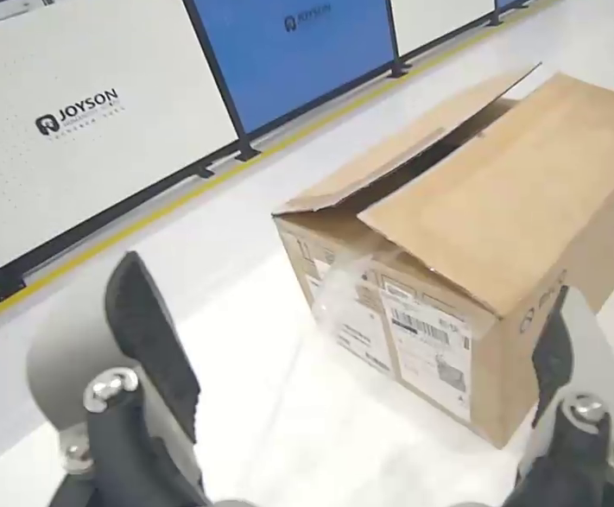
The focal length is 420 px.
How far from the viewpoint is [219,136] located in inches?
102.31

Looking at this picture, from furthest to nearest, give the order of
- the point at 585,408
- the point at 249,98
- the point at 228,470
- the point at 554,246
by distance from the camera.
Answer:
the point at 249,98
the point at 228,470
the point at 554,246
the point at 585,408

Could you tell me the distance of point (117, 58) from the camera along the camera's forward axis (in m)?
2.140

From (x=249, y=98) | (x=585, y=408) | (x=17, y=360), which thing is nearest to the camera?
(x=585, y=408)

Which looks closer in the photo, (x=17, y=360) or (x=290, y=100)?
(x=17, y=360)

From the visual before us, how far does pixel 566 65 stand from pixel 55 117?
3087mm

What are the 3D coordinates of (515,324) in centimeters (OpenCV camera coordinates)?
(12.8, 4.3, 24.0)

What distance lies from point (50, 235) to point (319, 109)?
6.327ft

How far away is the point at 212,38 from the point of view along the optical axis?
93.56 inches

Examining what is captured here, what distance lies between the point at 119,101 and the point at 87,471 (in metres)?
2.462

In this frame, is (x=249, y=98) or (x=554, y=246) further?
(x=249, y=98)

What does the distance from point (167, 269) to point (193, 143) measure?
3.015 ft

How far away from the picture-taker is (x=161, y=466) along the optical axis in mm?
75

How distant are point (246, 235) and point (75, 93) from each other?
1.086 metres

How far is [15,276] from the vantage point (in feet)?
7.220

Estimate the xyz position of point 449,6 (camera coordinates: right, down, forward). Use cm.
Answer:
(118.4, -207.4, 336.4)

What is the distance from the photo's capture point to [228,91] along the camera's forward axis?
99.72 inches

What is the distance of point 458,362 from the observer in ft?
0.937

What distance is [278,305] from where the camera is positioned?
1.774 ft

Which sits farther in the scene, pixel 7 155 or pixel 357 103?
pixel 357 103

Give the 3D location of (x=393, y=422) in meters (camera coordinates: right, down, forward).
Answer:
(0.080, 0.156, 0.369)

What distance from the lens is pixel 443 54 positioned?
349.4 cm

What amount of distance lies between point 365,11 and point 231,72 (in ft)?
3.739
